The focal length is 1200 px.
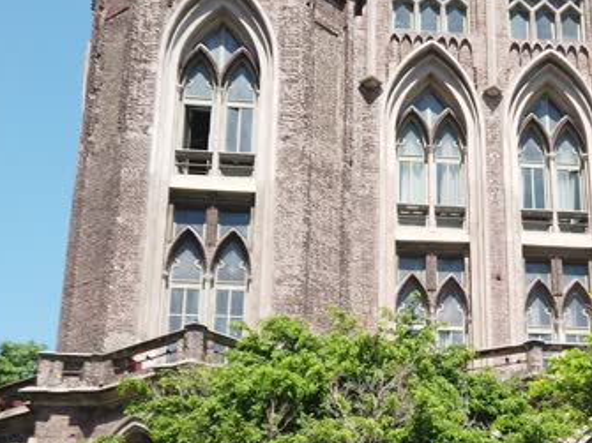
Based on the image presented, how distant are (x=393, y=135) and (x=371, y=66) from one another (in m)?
1.84

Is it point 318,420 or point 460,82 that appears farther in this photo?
point 460,82

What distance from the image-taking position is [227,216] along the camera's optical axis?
27.7 m

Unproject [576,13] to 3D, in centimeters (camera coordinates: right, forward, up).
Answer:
(736, 3126, 551)

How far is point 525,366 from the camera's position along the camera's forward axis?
82.2 ft

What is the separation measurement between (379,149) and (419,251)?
271 cm

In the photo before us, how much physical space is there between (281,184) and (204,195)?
5.97 ft

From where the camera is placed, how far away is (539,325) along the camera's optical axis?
91.5 feet

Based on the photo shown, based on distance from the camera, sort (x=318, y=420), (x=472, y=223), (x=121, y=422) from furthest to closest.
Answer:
(x=472, y=223) > (x=121, y=422) > (x=318, y=420)

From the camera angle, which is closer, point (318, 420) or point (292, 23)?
point (318, 420)

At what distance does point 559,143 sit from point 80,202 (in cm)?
1168

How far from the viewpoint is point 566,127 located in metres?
30.1

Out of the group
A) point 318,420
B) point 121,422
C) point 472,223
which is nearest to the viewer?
point 318,420

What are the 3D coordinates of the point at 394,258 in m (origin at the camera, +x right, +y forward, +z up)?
(2.32, 28.34, -0.87)

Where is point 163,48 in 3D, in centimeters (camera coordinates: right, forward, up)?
(-299, 2868, 396)

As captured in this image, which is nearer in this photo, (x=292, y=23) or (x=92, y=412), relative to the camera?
(x=92, y=412)

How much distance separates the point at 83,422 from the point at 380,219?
8.51m

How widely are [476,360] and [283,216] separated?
5.33 metres

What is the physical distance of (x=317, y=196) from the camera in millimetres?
27341

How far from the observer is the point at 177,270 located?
88.8 ft

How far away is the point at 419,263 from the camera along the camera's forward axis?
28.6 meters

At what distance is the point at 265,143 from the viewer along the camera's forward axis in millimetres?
27758

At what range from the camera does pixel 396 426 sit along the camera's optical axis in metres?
20.0
